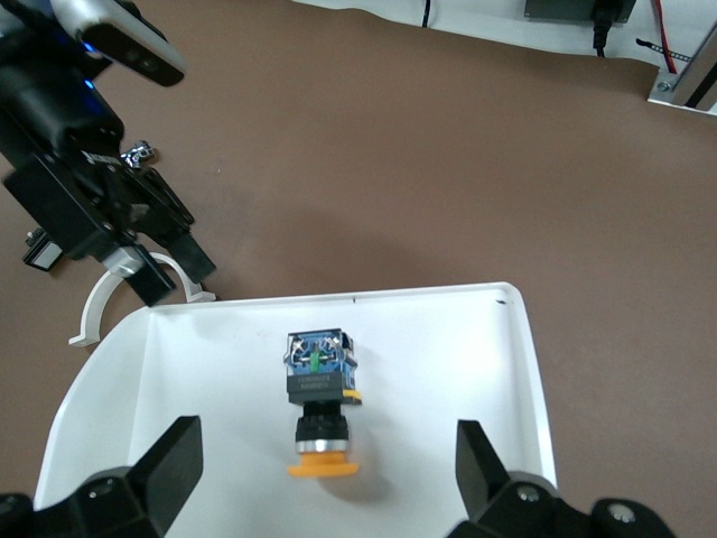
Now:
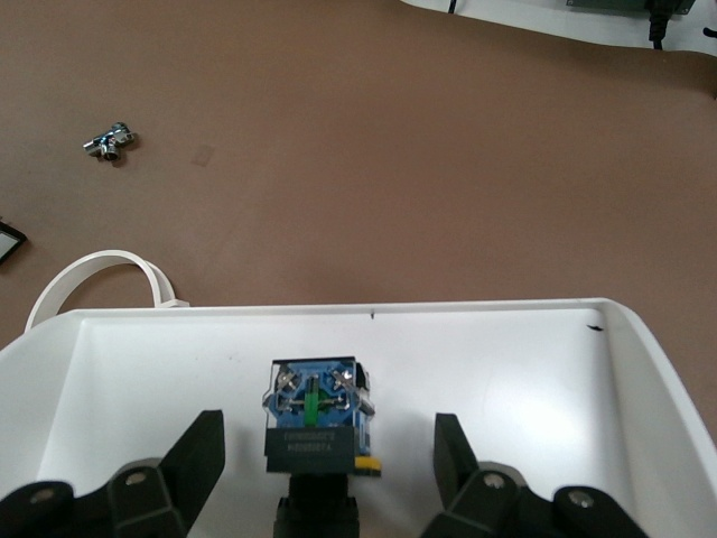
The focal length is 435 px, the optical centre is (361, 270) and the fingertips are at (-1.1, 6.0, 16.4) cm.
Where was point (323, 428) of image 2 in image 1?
[322, 374]
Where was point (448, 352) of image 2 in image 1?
[405, 323]
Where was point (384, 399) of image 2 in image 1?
[363, 356]
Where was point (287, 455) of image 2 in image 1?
[301, 391]
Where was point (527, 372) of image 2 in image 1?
[457, 334]
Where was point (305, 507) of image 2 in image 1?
[314, 420]
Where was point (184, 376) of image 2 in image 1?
[227, 349]
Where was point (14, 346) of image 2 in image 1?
[107, 338]
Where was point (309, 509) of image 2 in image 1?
[317, 421]
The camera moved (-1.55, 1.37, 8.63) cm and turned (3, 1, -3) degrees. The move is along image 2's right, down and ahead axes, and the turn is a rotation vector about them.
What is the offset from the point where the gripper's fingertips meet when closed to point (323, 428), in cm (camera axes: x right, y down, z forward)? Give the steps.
Same point in image 1: (322, 374)
Lens distortion: small
Corrected for the turn = (322, 374) rotated by (-3, -1, 3) degrees = (308, 396)
Disparity in y = 396 − 428 = -32 px
Pixels from centre = 396 − 270 = 126 px
Depth = (focal length × move down − pixels from centre × move ahead) ÷ disparity = (435 × 1.37 − 126 × 8.63) ÷ (-32) = (595.95 − 1087.38) ÷ (-32) = -491.43 ÷ (-32) = 15.4 cm
Right of the camera = (x − centre x) × depth ÷ focal length = (323 − 361) × 15.4 ÷ 435 = -1.3 cm
Down from the camera = (y − centre y) × depth ÷ focal length = (428 − 270) × 15.4 ÷ 435 = 5.6 cm
From the fingertips = (right, down, depth) − fingertips = (-1.3, 5.6, 15.4) − (-1.1, 6.0, 16.4) = (-0.2, -0.4, -1.0) cm
Between the fingers? yes
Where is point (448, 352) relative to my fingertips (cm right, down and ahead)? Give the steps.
Same point in image 1: (405, 323)
Lens distortion: small
Corrected for the turn = (405, 323) rotated by (-3, -1, 3) degrees = (394, 348)
Disparity in x = 394 − 448 = -54 px
Pixels from centre = 394 − 361 = 33 px
Depth = (focal length × move right − pixels from centre × move ahead) ÷ disparity = (435 × (-1.55) − 33 × 8.63) ÷ (-54) = (-674.25 − 284.79) ÷ (-54) = -959.04 ÷ (-54) = 17.8 cm
Right of the camera = (x − centre x) × depth ÷ focal length = (448 − 361) × 17.8 ÷ 435 = 3.6 cm
Down from the camera = (y − centre y) × depth ÷ focal length = (352 − 270) × 17.8 ÷ 435 = 3.4 cm
From the fingertips = (right, down, depth) − fingertips = (3.6, 3.4, 17.8) − (-1.1, 6.0, 16.4) = (4.7, -2.6, 1.4) cm
Between the fingers? no
